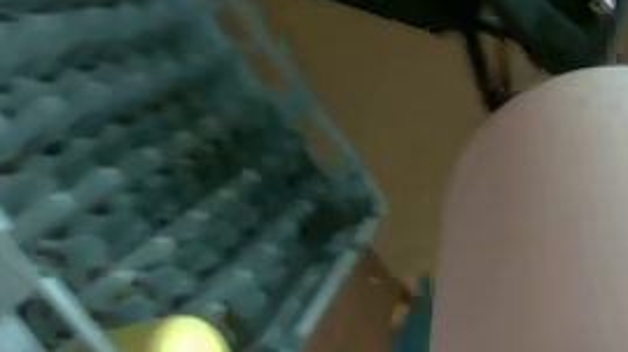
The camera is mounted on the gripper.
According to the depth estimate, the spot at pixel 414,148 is 86.2 centimetres from the camera.
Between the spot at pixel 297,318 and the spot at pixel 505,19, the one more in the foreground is the spot at pixel 505,19.
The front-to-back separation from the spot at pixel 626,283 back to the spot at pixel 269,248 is 58.1 centimetres.
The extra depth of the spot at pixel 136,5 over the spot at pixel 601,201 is 60.3 centimetres.
